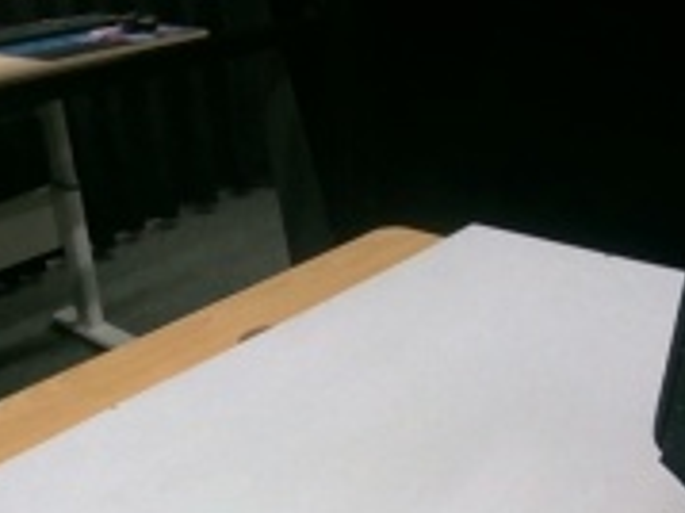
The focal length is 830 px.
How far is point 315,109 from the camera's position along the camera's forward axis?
167.6cm

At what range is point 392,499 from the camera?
1.372 ft

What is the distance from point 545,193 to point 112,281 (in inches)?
52.73

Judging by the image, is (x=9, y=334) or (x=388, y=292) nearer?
(x=388, y=292)

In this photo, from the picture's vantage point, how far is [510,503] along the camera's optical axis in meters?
0.414

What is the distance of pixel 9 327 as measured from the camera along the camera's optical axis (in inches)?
82.32

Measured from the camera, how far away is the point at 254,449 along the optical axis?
1.513ft

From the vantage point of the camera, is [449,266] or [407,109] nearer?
[449,266]

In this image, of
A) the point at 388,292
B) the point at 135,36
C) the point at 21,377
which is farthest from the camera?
the point at 21,377

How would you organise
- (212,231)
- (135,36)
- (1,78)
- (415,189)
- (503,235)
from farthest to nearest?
(212,231), (415,189), (135,36), (1,78), (503,235)

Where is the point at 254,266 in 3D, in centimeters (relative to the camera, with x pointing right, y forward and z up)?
(-25.3, 234.7, -2.9)

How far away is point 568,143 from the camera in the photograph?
1.343m

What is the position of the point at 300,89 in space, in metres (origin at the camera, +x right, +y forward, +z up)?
(-0.089, 1.683, 0.326)

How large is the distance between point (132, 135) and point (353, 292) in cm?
201.0

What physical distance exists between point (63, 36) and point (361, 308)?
3.979 feet

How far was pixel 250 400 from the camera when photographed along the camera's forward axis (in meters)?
0.511

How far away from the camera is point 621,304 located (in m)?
0.618

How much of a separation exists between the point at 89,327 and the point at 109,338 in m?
0.068

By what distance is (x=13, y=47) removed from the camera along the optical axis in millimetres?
1517

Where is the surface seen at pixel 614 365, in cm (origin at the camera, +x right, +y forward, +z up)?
(16.8, 53.7, -6.9)

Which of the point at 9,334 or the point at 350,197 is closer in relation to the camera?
the point at 350,197

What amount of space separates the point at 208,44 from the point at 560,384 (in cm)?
110.1

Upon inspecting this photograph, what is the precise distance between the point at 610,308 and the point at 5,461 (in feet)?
1.395
